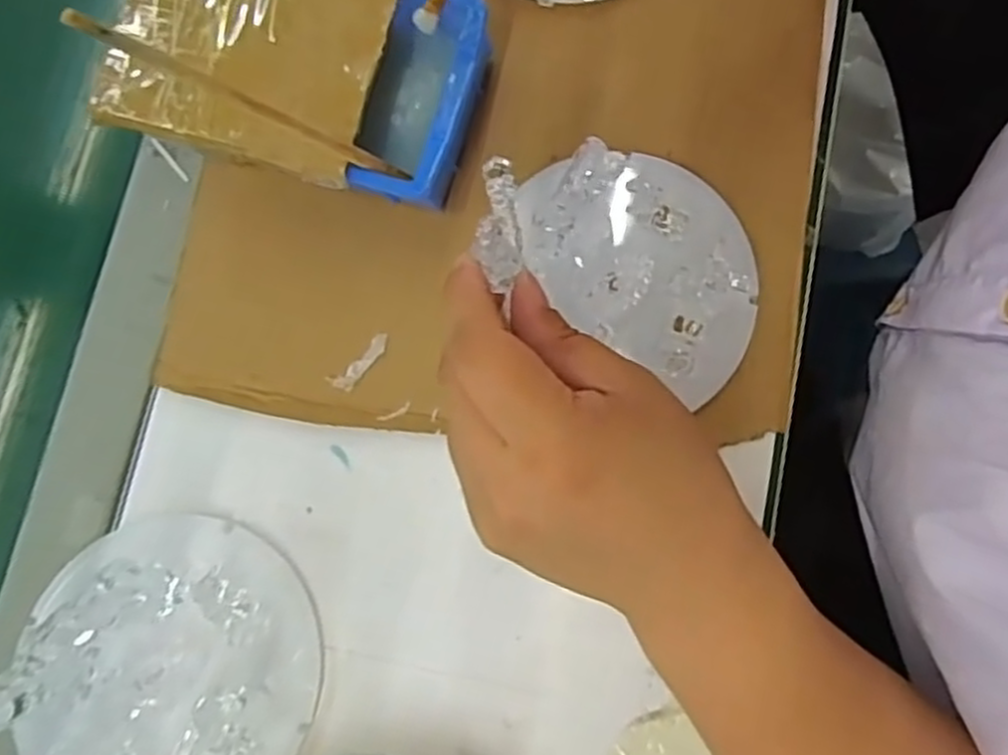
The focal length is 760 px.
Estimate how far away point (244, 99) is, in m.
0.275
